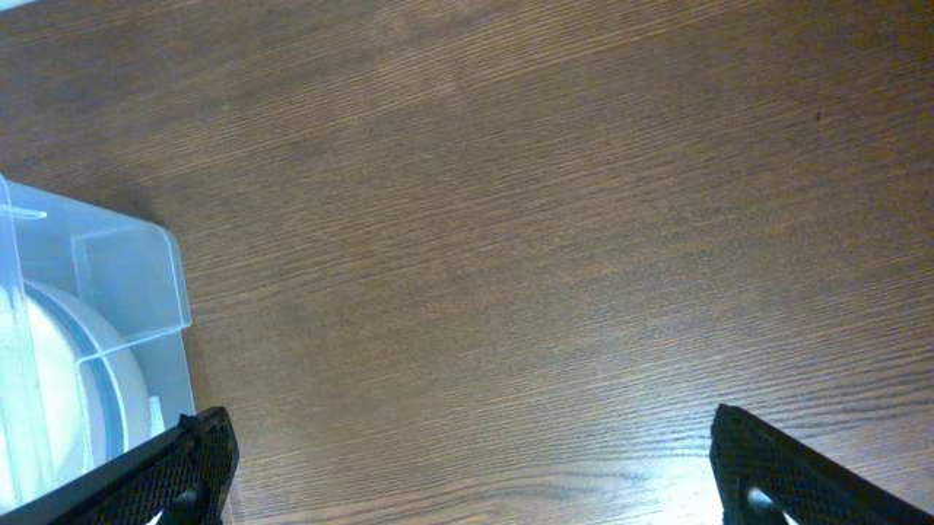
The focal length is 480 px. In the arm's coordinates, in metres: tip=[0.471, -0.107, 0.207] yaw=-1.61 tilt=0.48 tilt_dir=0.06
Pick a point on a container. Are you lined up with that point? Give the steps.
Container: pixel (95, 314)
Where the gripper would land: (480, 330)
Offset right in the image ≈ -0.245 m
Offset up in the image ≈ 0.009 m
Image right, in the arm's axes = (cos(yaw), sin(yaw)) = (cos(-1.61), sin(-1.61)) = (-0.039, -0.999)
Image up, in the arm's axes = (-sin(yaw), cos(yaw)) = (0.999, -0.039)
Move = offset right × image right + offset up × image up = -0.245 × (-0.039, -0.999) + 0.009 × (0.999, -0.039) = (0.019, 0.244) m
Goal = tip + move = (0.471, -0.107) + (0.019, 0.244) = (0.490, 0.137) m
Length of the move = √(0.019² + 0.244²) = 0.245 m
Lined up (within 0.02 m)? 0.245 ≥ 0.02, so no
